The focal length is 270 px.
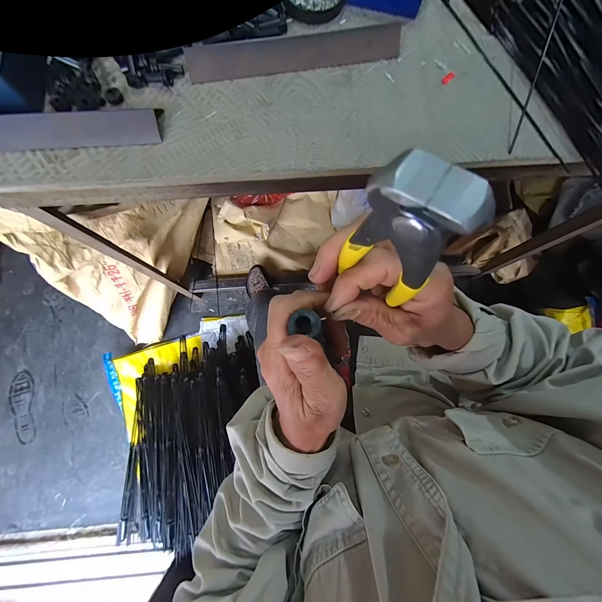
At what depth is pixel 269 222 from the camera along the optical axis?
0.978 m

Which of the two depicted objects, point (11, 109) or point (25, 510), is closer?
point (11, 109)

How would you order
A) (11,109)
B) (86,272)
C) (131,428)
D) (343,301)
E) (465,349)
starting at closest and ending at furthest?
(343,301)
(465,349)
(11,109)
(86,272)
(131,428)

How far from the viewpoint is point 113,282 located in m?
0.780

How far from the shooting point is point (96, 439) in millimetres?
1046

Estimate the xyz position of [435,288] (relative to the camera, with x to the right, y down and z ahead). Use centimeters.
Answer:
(7.6, -0.7, 15.4)

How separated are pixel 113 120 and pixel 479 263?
3.674ft

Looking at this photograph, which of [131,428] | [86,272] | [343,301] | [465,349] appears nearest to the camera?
[343,301]

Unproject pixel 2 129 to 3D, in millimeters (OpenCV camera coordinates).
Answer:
(-366, -210, 335)

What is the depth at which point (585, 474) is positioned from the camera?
171mm

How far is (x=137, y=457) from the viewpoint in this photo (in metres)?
0.992

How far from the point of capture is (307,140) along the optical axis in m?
0.351

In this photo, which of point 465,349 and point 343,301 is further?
point 465,349

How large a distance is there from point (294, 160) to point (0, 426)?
1525 millimetres

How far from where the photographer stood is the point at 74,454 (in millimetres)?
1033

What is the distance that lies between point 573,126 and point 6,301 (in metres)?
1.780

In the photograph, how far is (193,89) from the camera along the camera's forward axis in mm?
362

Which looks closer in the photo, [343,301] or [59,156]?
[343,301]

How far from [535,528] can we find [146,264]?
0.857 m

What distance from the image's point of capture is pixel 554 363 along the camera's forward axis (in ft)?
0.820

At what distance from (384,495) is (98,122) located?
0.491m

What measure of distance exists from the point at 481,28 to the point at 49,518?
180.3 cm

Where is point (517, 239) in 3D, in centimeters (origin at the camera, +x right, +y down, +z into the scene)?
(72.0, -20.5, 91.0)
